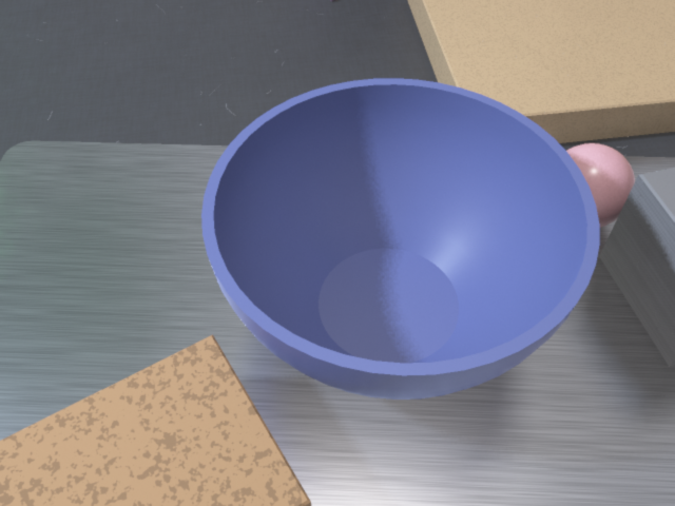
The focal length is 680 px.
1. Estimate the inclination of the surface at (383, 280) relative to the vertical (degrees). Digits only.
90
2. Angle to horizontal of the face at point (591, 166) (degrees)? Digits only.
22
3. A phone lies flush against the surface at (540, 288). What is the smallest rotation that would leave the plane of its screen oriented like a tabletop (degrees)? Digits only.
62
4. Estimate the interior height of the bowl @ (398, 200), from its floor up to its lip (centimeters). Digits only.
6.0
